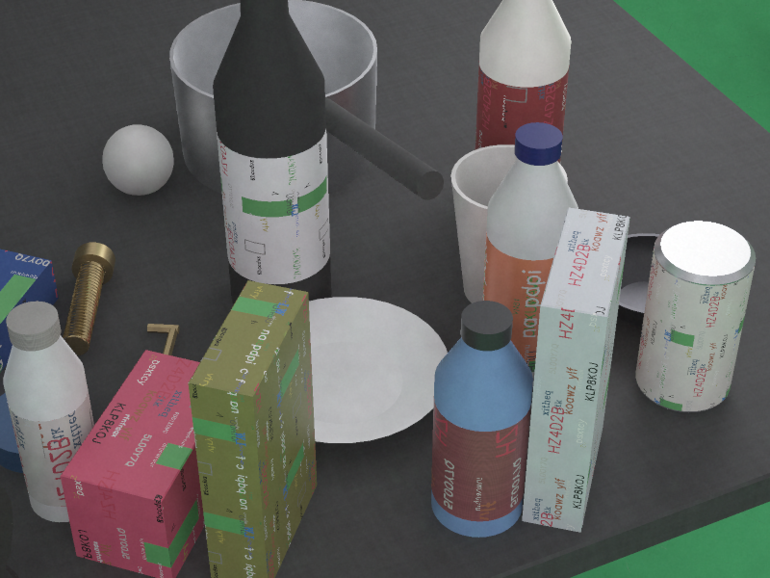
[INFO] front-most of the box located at (140,474), the surface at (453,181): the box located at (140,474)
[INFO] the bottle located at (480,426) depth: 882 millimetres
[INFO] the surface at (160,358) observed depth: 964 millimetres
[INFO] the bolt located at (87,293) depth value: 1094 millimetres
[INFO] sensor-to-surface at (433,563) distance: 929 millimetres
